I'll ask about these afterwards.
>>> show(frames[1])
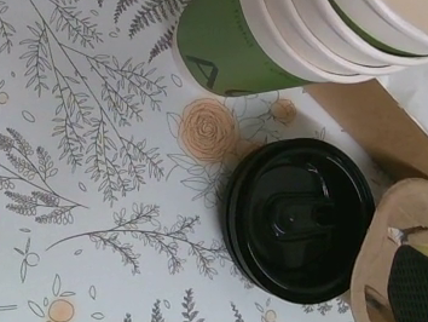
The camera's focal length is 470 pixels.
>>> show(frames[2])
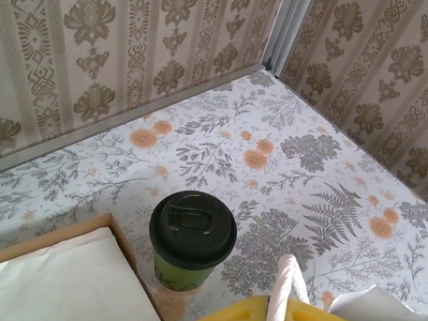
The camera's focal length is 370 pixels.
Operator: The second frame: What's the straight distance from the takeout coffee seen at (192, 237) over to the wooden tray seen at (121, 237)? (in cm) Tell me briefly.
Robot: Roughly 11.0 centimetres.
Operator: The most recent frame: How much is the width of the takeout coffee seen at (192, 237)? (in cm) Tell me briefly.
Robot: About 8.4 centimetres, judging by the image.
